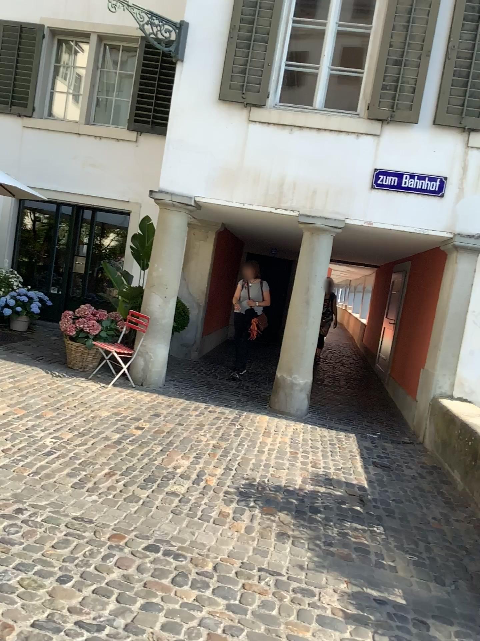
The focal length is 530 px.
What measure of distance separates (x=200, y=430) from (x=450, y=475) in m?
2.31

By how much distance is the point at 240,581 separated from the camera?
2609 mm

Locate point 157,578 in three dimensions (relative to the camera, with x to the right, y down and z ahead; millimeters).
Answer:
(-392, 1216, 2496)

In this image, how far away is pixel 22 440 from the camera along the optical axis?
3.90m

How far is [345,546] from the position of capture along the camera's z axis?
321 cm

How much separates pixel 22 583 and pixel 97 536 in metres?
0.52

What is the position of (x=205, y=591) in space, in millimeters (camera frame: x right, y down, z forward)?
(-167, 1260, 2467)

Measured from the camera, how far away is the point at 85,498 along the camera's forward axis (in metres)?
3.16

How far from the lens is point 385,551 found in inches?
128

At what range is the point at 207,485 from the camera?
3.72 metres

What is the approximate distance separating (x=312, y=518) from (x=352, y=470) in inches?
45.7

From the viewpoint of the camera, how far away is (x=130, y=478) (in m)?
3.57

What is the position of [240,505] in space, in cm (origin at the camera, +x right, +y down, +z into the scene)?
(-1, 123, 350)

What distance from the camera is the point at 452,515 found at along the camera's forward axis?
13.2 ft

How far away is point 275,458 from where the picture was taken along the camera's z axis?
4539 millimetres
